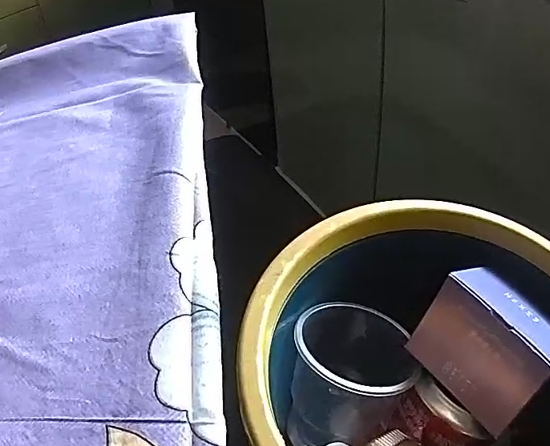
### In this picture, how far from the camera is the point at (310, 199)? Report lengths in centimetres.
123.3 centimetres

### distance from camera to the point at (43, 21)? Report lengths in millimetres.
1537 millimetres

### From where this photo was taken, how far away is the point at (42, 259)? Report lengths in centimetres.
21.7 centimetres

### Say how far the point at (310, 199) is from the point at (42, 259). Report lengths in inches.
40.9 inches

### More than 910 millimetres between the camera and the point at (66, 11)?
yes

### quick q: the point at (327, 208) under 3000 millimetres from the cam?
yes

